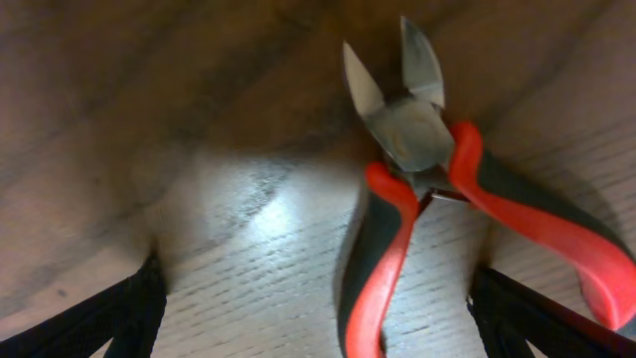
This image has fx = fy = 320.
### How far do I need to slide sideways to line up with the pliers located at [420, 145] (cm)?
It's 2.1 centimeters to the right.

